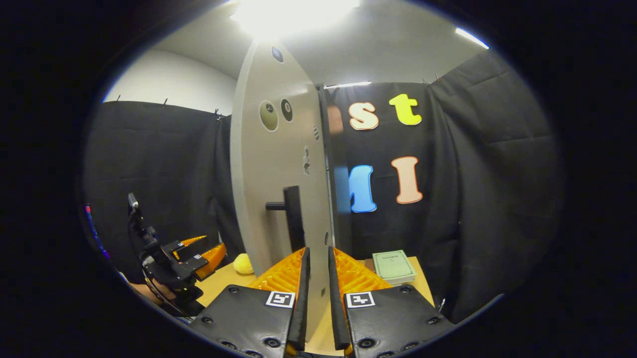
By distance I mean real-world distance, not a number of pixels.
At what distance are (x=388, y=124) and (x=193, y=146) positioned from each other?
135.7cm

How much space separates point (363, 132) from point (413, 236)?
2.677ft

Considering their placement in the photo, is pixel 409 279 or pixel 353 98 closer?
pixel 409 279

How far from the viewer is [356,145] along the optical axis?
3.038 feet

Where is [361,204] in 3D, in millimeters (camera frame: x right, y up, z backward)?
(248, -142, -909)

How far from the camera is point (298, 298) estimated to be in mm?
64

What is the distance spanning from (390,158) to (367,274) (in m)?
0.92

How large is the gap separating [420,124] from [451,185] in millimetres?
485

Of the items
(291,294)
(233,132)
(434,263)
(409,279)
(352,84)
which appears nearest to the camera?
(291,294)

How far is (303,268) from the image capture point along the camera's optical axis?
98 mm

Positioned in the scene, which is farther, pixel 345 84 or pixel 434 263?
pixel 345 84

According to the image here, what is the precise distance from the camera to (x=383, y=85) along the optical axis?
0.89 metres

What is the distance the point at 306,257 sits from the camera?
0.12 m

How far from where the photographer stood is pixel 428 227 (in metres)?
0.79

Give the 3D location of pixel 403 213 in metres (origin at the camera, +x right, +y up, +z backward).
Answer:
(0.512, -0.208, -0.856)

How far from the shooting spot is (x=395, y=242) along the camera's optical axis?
86.7cm

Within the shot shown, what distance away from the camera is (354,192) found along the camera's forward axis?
91.2cm

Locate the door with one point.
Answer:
[281, 169]
